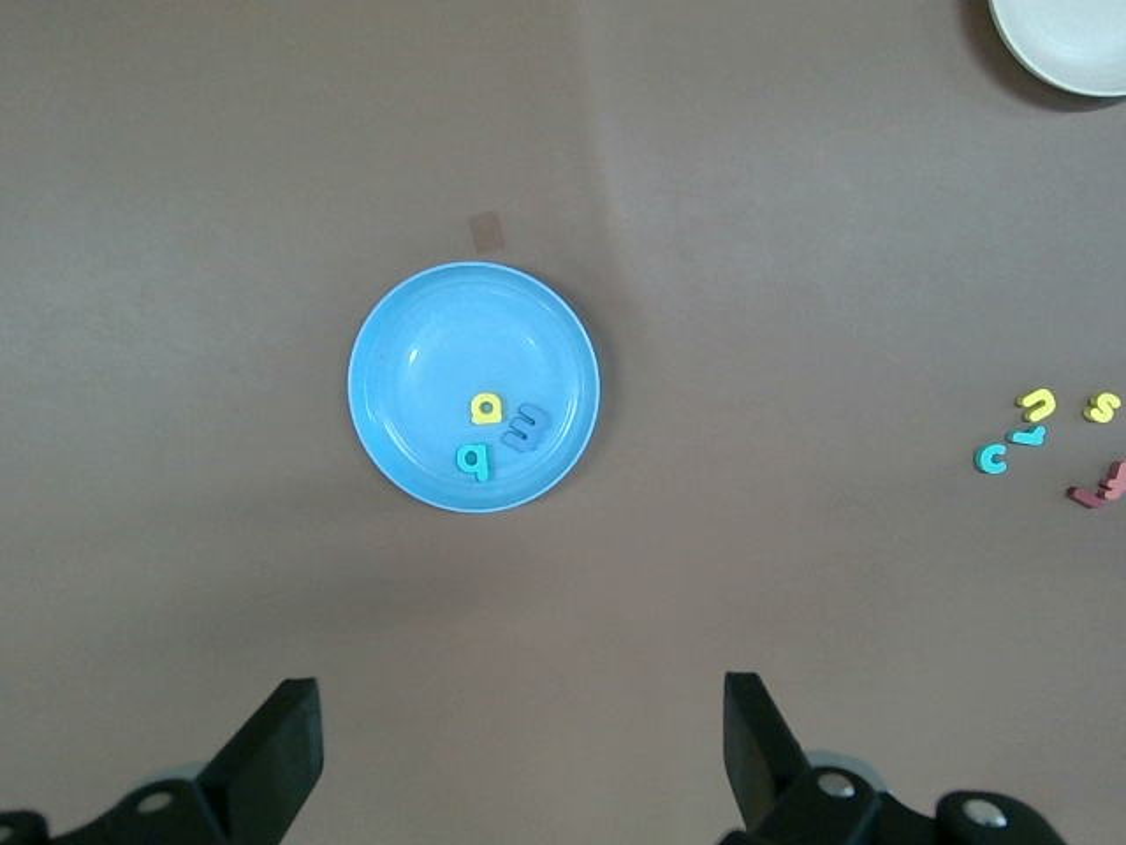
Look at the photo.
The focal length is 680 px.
I'd like the distance from the camera to the blue plate. In inches, please. No need to be exact. Number only.

22

Can I get the width of the blue plate (inches)? No need to be exact. Number only.

8

